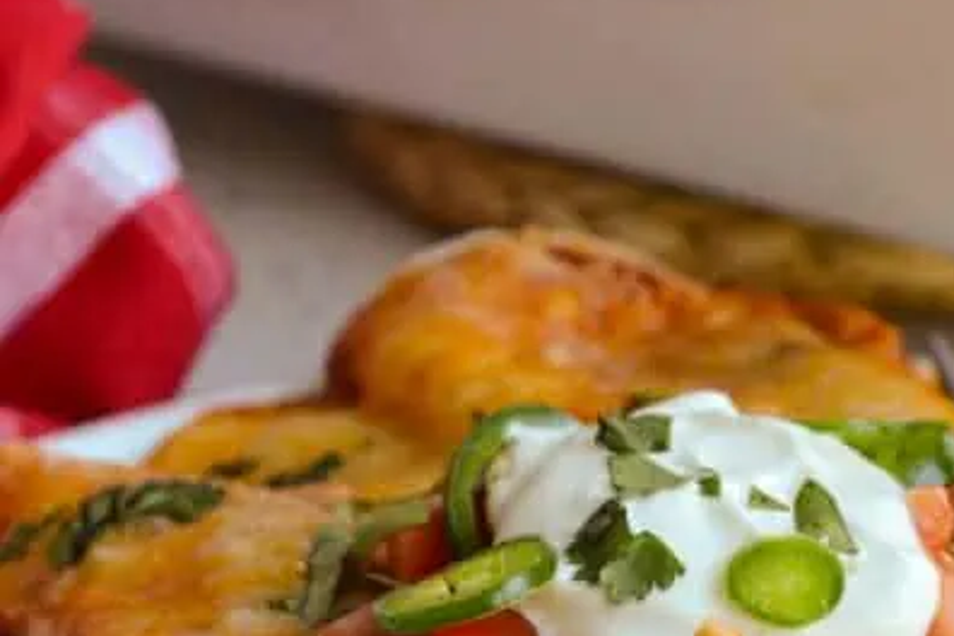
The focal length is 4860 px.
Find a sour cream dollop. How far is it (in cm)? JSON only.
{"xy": [709, 545], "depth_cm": 47.3}
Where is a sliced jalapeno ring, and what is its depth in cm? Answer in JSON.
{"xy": [468, 589], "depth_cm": 47.1}
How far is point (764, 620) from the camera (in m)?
0.467
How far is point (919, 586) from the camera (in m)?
0.474
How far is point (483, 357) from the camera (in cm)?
56.0
